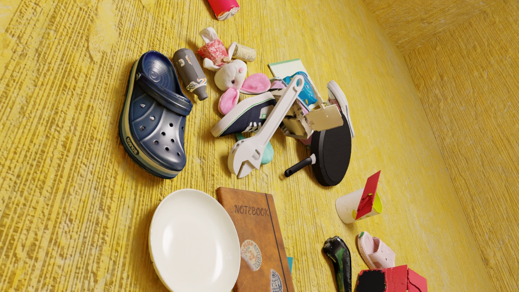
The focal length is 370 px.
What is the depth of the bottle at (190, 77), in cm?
76.4
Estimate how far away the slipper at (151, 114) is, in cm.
62.6
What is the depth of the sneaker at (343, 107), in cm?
125.5
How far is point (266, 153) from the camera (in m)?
0.838
